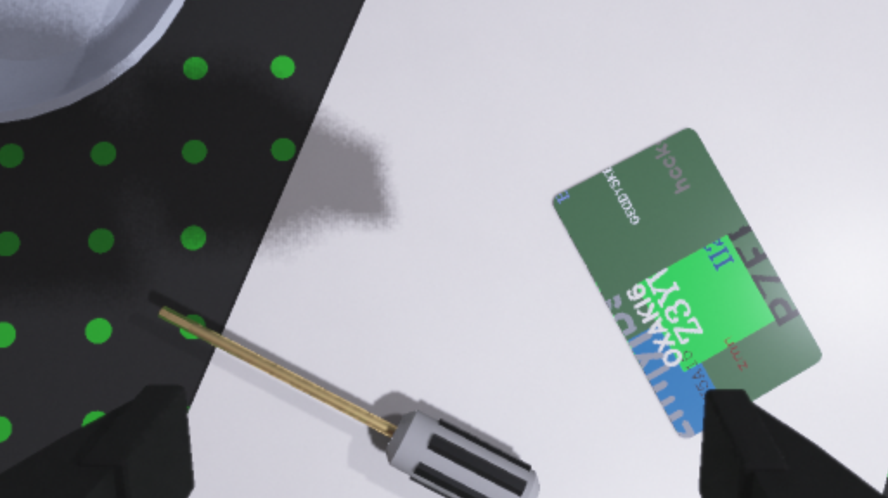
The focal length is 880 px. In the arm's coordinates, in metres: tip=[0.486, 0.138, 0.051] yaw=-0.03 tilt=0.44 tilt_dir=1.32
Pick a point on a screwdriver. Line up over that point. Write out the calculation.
Screwdriver: at (418, 445)
Spot straight below the gripper: (433, 402)
Error right in the image ≈ -0.004 m
Error up in the image ≈ -0.010 m
Image right, in the arm's axes = (cos(yaw), sin(yaw)) = (cos(-0.03), sin(-0.03)) = (1.000, -0.030)
Image up, in the arm's axes = (-sin(yaw), cos(yaw)) = (0.030, 1.000)
Move = error right * image right + error up * image up = -0.004 * (1.000, -0.030) + (-0.010) * (0.030, 1.000) = (-0.004, -0.010) m
New position = tip + move = (0.486, 0.138) + (-0.004, -0.010) = (0.482, 0.128) m
Distance to move = sqrt((-0.004)^2 + (-0.010)^2) = 0.011 m
Lined up already (within 0.02 m)? 0.011 < 0.02, so yes
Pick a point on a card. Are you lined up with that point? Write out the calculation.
Card: at (686, 279)
Spot straight below the gripper: (433, 402)
Error right in the image ≈ 0.080 m
Error up in the image ≈ 0.038 m
Image right, in the arm's axes = (cos(yaw), sin(yaw)) = (cos(-0.03), sin(-0.03)) = (1.000, -0.030)
Image up, in the arm's axes = (-sin(yaw), cos(yaw)) = (0.030, 1.000)
Move = error right * image right + error up * image up = 0.080 * (1.000, -0.030) + 0.038 * (0.030, 1.000) = (0.081, 0.036) m
New position = tip + move = (0.486, 0.138) + (0.081, 0.036) = (0.567, 0.174) m
Distance to move = sqrt(0.081^2 + 0.036^2) = 0.089 m
Lined up (within 0.02 m)? 0.089 >= 0.02, so no
